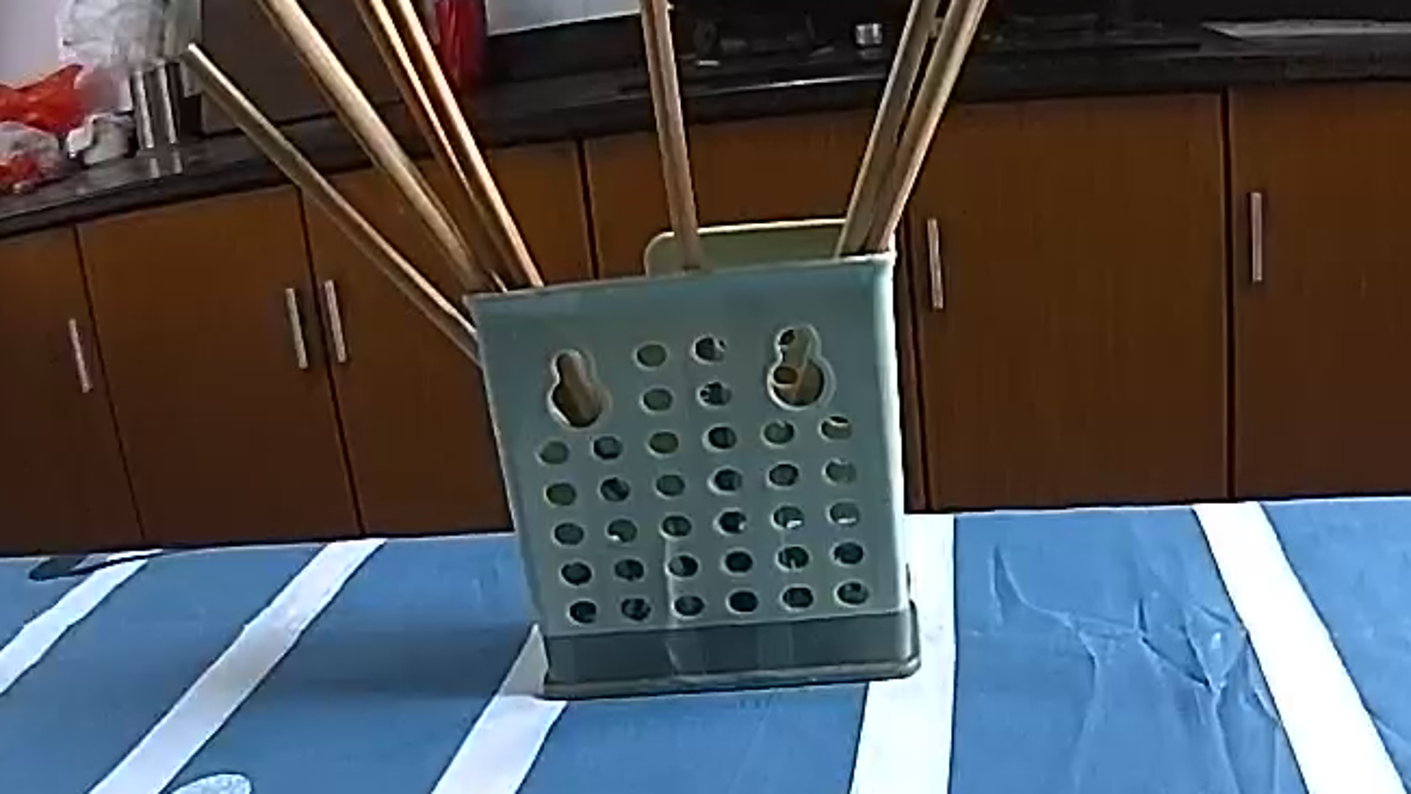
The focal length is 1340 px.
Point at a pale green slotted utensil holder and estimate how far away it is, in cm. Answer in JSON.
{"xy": [692, 434], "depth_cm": 40.8}
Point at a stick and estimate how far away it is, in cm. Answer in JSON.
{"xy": [306, 42], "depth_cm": 33.5}
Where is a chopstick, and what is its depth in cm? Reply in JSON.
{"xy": [885, 120], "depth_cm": 36.4}
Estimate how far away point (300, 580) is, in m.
0.55
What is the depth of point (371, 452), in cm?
164.8
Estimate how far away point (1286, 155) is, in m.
1.46
